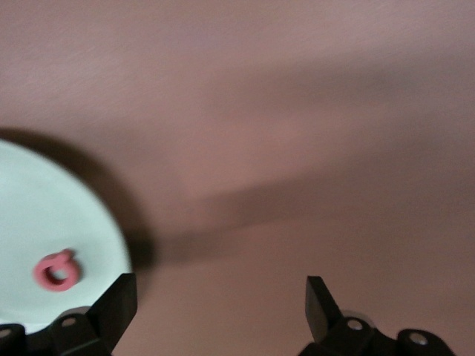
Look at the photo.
Prompt: how much further does the gripper need to advance to be level with the mint green plate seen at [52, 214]
Response: 6.2 cm

Prompt: sideways move needed to align with the mint green plate?
Response: Left 13.7 cm

Prompt: In this wrist-cam shot, should you move up or down to point straight at the mint green plate?
Response: Up

